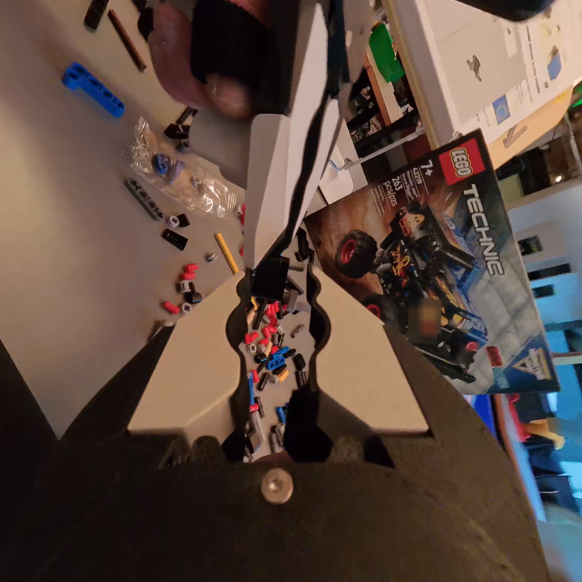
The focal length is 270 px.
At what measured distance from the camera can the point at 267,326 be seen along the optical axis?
0.810 ft

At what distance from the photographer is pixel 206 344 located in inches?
3.28

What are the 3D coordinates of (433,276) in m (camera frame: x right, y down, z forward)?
(0.151, -0.016, 0.299)

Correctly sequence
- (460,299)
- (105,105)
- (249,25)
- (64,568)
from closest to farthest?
(64,568)
(249,25)
(105,105)
(460,299)

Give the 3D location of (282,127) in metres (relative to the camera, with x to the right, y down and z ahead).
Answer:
(-0.003, -0.063, 0.106)

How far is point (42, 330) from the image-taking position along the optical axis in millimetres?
122

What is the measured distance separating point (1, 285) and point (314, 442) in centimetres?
21.7

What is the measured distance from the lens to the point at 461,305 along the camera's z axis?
11.59 inches

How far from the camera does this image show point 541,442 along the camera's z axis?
323.4 centimetres

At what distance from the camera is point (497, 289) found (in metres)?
0.275

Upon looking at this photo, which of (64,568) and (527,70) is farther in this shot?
(527,70)

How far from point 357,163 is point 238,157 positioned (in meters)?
0.411

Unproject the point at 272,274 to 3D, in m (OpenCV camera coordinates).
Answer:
(-0.010, -0.008, 0.138)

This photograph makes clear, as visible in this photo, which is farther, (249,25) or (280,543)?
(249,25)

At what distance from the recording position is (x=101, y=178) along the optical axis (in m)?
0.163

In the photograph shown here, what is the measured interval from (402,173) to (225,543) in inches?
12.55

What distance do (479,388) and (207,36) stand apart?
376mm

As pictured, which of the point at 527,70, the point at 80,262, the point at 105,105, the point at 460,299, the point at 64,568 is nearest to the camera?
the point at 64,568

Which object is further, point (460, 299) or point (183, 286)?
point (460, 299)

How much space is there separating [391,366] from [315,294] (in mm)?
42

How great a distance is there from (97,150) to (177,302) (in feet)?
0.345

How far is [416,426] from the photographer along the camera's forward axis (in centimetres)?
6.4

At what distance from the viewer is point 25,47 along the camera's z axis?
148 millimetres
